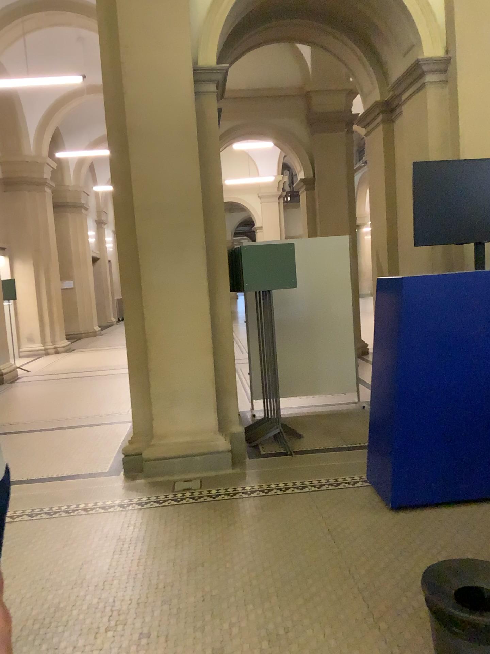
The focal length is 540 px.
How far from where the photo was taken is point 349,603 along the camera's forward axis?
8.15 feet

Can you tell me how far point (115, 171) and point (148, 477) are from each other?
7.84ft

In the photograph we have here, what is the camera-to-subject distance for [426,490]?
11.2 ft

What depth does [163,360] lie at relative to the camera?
4.36 meters

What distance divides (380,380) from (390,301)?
534 millimetres

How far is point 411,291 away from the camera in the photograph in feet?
10.9

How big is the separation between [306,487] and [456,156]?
285 cm

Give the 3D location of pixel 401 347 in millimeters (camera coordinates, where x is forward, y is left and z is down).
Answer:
(3334, -950, 137)

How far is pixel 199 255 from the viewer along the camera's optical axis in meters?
4.38

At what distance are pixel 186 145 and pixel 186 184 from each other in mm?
290

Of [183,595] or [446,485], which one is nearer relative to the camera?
[183,595]

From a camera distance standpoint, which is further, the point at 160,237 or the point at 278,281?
the point at 278,281

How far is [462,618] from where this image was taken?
177 cm

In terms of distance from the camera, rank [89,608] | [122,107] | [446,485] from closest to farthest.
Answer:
[89,608] → [446,485] → [122,107]

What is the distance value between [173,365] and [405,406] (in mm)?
1871

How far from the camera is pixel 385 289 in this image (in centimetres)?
332

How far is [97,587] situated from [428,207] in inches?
116

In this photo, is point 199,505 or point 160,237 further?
point 160,237

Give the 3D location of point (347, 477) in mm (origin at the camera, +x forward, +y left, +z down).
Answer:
(3988, -743, 1121)

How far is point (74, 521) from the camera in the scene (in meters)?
3.55

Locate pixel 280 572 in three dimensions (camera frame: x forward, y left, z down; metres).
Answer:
(2.78, -0.18, 1.26)

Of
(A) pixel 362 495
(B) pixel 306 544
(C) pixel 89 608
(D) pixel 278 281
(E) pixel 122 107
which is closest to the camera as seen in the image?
(C) pixel 89 608

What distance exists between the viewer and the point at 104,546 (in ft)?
10.4
